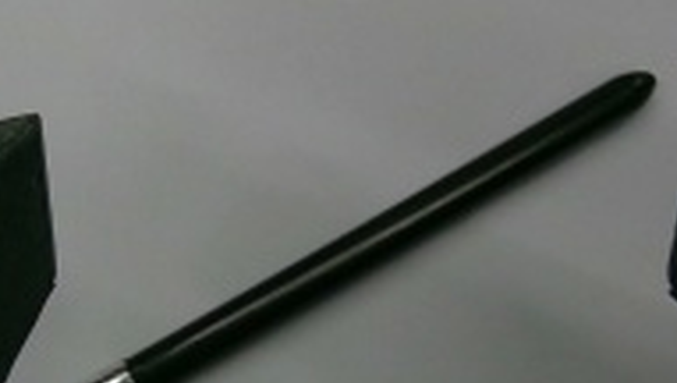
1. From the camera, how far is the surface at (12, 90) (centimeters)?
The surface at (12, 90) has a depth from the camera of 14.0 cm.
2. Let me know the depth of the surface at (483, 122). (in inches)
Seen from the camera, the surface at (483, 122) lies at a depth of 5.4 in.
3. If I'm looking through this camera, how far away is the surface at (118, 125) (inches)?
The distance between the lens and the surface at (118, 125) is 5.4 in.
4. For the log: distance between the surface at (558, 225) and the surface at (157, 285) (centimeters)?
The distance separating the surface at (558, 225) and the surface at (157, 285) is roughly 6.7 cm.
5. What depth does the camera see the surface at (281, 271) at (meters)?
The z-distance from the camera to the surface at (281, 271) is 0.126 m.
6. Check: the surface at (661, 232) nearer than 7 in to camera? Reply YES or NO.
YES.
